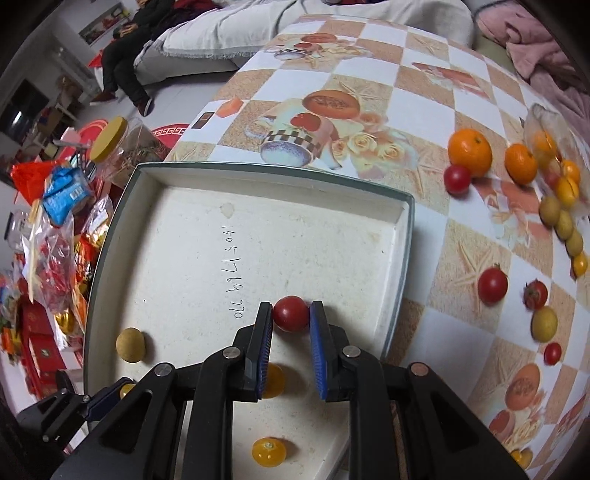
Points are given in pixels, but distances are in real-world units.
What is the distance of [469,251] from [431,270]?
36 mm

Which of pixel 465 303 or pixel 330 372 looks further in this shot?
pixel 465 303

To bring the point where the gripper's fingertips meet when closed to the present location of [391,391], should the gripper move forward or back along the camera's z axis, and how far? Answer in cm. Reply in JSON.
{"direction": "back", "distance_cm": 6.6}

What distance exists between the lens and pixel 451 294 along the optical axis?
11.5cm

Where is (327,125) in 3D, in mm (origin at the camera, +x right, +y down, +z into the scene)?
(31, -103, 163)

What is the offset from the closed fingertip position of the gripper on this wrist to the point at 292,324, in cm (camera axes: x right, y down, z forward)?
(0.1, 0.0, -1.7)

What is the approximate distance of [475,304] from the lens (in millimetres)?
109

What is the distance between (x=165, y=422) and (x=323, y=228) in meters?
0.128

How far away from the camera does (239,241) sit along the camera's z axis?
0.485 ft

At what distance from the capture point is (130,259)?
165mm

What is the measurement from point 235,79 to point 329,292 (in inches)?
10.33

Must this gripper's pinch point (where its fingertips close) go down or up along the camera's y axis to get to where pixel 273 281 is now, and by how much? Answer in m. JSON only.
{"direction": "up", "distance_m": 0.019}

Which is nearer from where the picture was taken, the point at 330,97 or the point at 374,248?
the point at 374,248

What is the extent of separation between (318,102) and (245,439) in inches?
10.79

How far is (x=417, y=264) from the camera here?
0.409 ft

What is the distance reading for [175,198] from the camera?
0.171 m

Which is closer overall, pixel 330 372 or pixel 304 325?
pixel 330 372

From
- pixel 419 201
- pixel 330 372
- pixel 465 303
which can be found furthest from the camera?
pixel 419 201

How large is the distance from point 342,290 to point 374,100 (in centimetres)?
16.9

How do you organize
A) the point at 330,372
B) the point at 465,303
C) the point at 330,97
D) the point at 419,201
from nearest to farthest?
1. the point at 330,372
2. the point at 465,303
3. the point at 419,201
4. the point at 330,97

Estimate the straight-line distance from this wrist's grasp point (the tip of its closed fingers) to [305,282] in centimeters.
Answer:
2.1

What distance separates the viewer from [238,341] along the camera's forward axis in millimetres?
88

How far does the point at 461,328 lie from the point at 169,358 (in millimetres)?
201

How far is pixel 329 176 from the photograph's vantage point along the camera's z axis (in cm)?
11.6

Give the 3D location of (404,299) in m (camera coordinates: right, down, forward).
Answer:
(0.069, 0.028, 0.122)

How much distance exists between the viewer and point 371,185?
109 mm

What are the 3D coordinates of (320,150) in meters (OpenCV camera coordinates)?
(0.024, -0.076, 0.158)
